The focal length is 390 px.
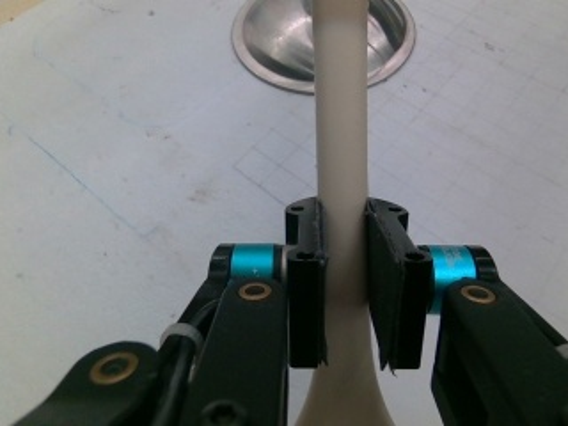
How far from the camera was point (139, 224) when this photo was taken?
24.1 centimetres

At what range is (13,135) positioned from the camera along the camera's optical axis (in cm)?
28.4

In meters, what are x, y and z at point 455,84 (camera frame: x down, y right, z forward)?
(-0.095, 0.126, 0.277)

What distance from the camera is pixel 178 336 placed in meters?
0.065

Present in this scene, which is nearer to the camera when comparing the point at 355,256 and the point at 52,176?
the point at 355,256

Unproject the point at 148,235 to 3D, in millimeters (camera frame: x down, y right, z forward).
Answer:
(13, -82, 237)

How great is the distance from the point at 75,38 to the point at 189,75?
114 mm

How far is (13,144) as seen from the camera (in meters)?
0.280

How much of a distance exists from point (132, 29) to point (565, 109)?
0.345m

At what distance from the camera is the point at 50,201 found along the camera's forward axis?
0.835 feet

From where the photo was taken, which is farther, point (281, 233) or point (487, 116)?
point (487, 116)

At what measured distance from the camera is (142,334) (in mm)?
209

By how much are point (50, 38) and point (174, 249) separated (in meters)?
0.237

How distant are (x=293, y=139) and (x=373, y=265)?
0.182 meters

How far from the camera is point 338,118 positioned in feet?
0.307

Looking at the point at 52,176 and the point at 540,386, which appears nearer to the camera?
the point at 540,386

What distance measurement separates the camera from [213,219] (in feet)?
0.785
